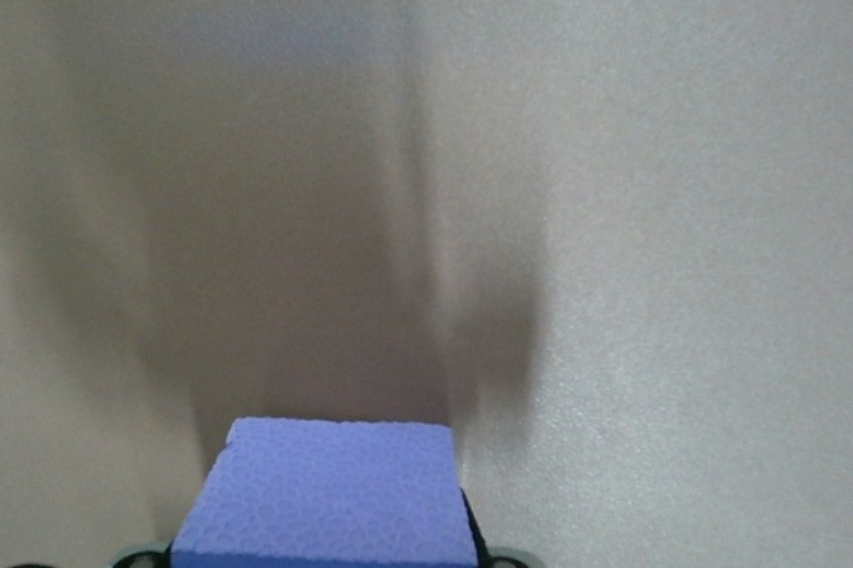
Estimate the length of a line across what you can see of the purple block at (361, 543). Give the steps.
Real size ≈ 5.9 cm
Edge pixels: (174, 543), (472, 543)
Apparent size = 472 − 174 = 298 px
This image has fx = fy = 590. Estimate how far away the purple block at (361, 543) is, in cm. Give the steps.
Depth = focal length × real size / apparent size = 590 × 5.9 / 298 = 11.7 cm
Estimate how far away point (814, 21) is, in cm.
12.5
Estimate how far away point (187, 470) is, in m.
0.174
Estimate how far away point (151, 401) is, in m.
0.169
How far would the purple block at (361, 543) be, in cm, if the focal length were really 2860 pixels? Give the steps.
Depth = focal length × real size / apparent size = 2860 × 5.9 / 298 = 56.6 cm
